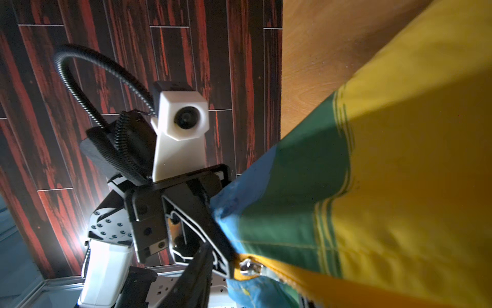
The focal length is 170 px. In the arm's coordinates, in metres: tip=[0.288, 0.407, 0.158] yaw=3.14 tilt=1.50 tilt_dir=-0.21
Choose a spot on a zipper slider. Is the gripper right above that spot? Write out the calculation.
Zipper slider: pixel (252, 268)
Going straight down, the gripper lands at: (482, 232)
Gap right in the image ~ 0.001 m
Gap up in the image ~ -0.011 m
Image right, in the arm's axes = (cos(yaw), sin(yaw)) = (cos(3.14), sin(3.14)) = (-1.000, 0.002)
Image up, in the arm's axes = (-sin(yaw), cos(yaw)) = (-0.002, -1.000)
Move = gap right * image right + gap up * image up = 0.001 * (-1.000, 0.002) + (-0.011) * (-0.002, -1.000) = (-0.001, 0.011) m
Target = tip + move = (0.288, 0.407) + (-0.001, 0.011) = (0.287, 0.418) m
Length of the move = sqrt((-0.001)**2 + 0.011**2) = 0.011 m
Lined up (within 0.02 m)? 0.011 < 0.02, so yes
